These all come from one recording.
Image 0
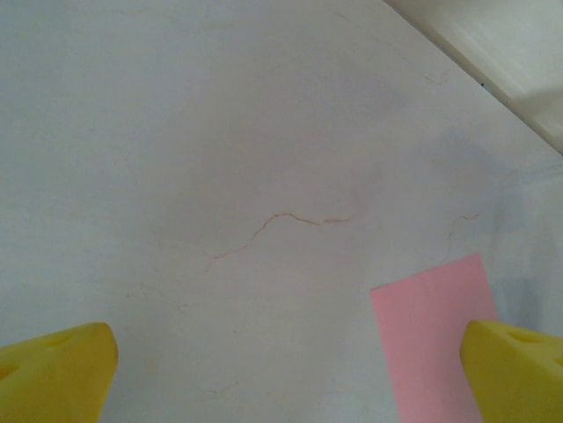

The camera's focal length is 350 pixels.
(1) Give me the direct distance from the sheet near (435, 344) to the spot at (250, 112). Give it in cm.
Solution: 25.2
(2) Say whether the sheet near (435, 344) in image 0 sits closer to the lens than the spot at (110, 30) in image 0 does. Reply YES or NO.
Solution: NO
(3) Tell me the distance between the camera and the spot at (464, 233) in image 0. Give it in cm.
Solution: 38.0
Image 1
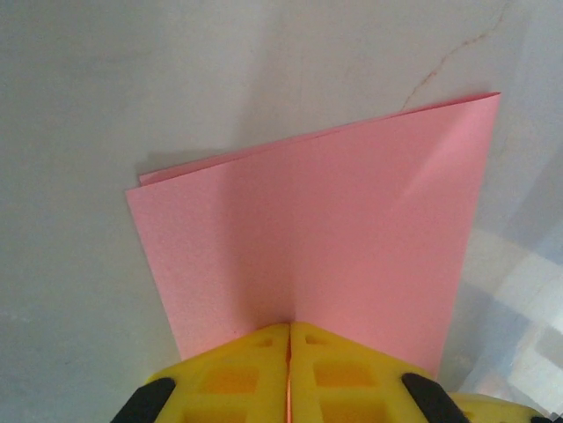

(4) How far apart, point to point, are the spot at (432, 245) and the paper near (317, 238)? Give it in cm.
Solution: 5.0
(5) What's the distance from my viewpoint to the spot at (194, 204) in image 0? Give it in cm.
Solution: 20.4
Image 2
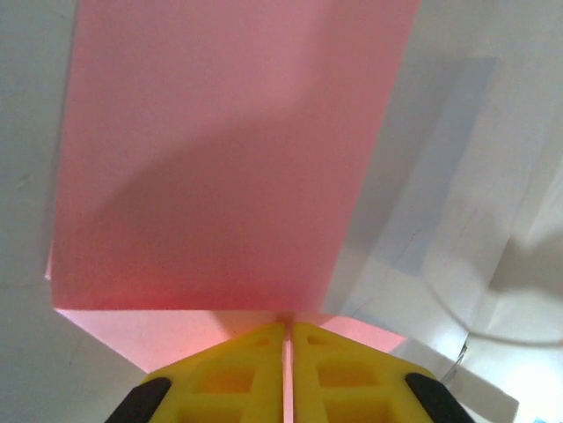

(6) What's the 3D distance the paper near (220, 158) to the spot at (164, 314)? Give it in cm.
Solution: 4.1
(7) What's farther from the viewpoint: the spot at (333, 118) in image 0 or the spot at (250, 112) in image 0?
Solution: spot at (333, 118) in image 0
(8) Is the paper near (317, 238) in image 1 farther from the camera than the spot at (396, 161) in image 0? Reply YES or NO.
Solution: NO
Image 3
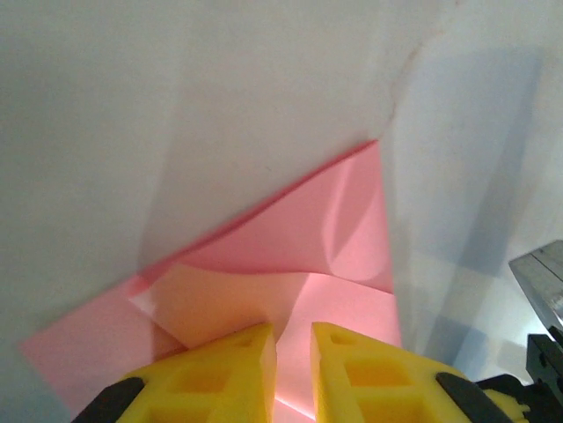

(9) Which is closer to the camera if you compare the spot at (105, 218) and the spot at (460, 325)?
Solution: spot at (105, 218)
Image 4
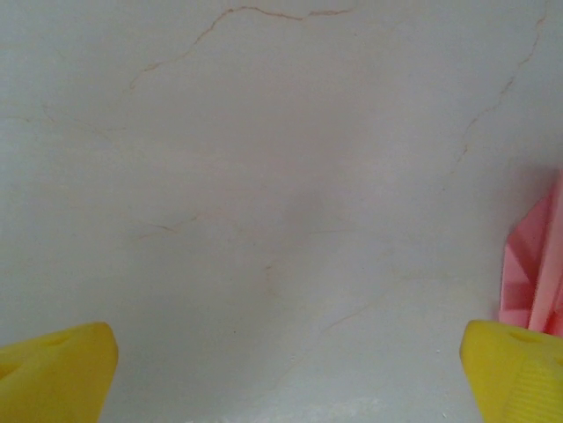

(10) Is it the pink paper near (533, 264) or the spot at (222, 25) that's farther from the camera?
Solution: pink paper near (533, 264)
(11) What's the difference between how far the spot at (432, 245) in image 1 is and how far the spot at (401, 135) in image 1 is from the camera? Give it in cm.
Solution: 2.8
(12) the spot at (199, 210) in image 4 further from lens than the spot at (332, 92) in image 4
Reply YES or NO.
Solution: NO
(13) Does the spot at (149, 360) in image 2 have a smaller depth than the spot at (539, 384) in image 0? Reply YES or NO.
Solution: NO
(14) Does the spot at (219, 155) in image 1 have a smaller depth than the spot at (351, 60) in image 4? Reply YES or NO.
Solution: YES
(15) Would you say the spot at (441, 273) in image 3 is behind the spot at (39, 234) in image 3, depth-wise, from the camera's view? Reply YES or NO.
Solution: YES
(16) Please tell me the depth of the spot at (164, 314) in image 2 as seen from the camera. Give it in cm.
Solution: 8.6
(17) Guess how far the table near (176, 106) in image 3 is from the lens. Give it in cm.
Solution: 6.5
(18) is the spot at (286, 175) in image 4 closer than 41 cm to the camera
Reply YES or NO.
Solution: YES
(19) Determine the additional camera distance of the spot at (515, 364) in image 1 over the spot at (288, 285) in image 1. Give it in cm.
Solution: 14.0
